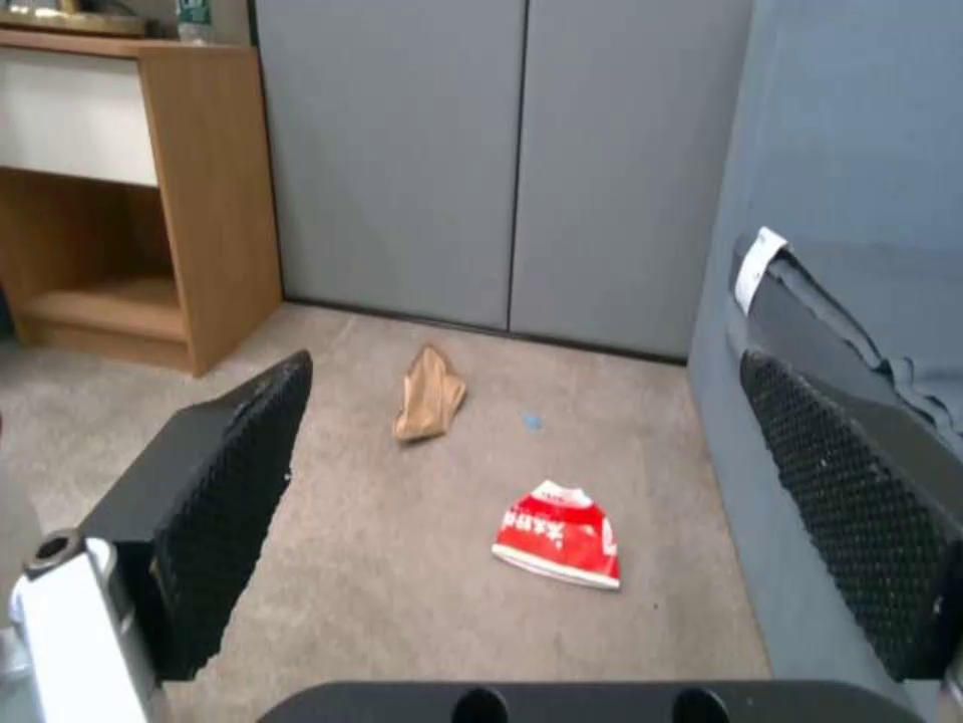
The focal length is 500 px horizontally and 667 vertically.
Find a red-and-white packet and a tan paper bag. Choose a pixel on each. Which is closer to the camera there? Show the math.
Red-and-white packet: at (559, 533), depth ~ 68.0 cm
Tan paper bag: at (429, 395), depth ~ 93.1 cm
Comparison: 68.0 < 93.1
Answer: red-and-white packet
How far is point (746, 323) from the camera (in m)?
0.693
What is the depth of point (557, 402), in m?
0.996
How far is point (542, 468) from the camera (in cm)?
83.0
